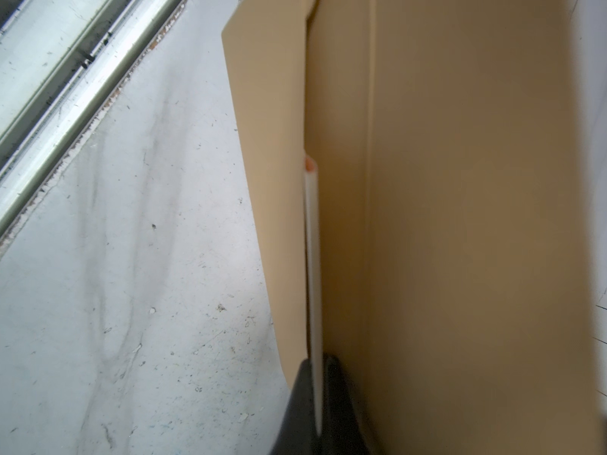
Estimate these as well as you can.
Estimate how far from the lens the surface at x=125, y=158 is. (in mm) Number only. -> 155
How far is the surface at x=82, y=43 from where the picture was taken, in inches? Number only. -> 5.5
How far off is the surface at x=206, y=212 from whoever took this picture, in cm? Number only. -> 17.6
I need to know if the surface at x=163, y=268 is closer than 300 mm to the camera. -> yes
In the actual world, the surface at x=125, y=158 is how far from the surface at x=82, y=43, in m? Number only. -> 0.056
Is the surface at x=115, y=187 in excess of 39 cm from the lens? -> no
